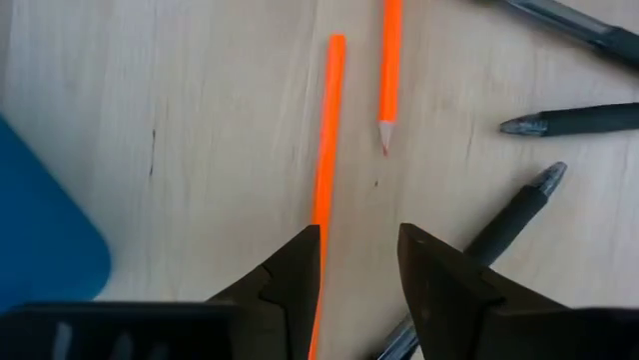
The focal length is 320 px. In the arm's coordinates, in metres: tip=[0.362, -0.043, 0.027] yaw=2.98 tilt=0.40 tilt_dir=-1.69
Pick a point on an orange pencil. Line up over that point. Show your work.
Orange pencil: at (322, 195)
Spot straight below the gripper: (347, 231)
Offset right in the picture ≈ -0.011 m
Offset up in the picture ≈ 0.015 m
Picture right, in the arm's axes = (cos(yaw), sin(yaw)) = (cos(2.98), sin(2.98)) = (-0.987, 0.161)
Picture up, in the arm's axes = (-sin(yaw), cos(yaw)) = (-0.161, -0.987)
Move = offset right × picture right + offset up × picture up = -0.011 × (-0.987, 0.161) + 0.015 × (-0.161, -0.987) = (0.008, -0.017) m
Goal = tip + move = (0.362, -0.043) + (0.008, -0.017) = (0.370, -0.060) m
Distance to move = √(0.008² + (-0.017)²) = 0.019 m
Lined up before moving (within 0.02 m)? 0.019 < 0.02, so yes
